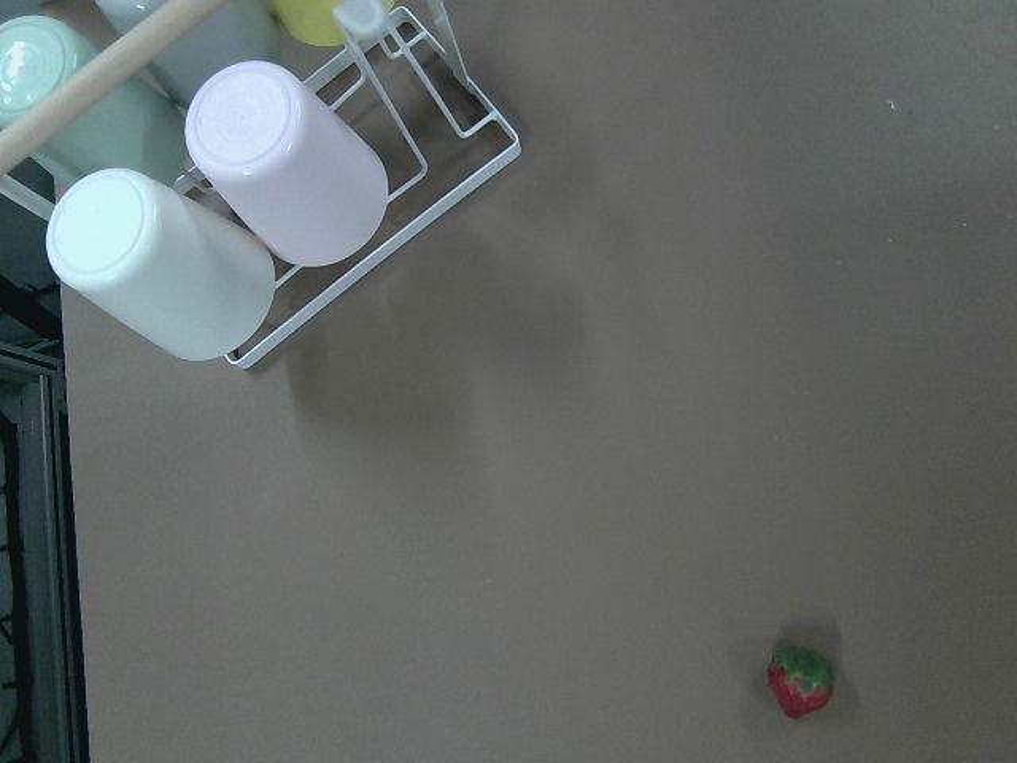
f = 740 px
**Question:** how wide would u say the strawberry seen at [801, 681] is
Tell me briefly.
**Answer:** The breadth of the strawberry seen at [801, 681] is about 30 mm.

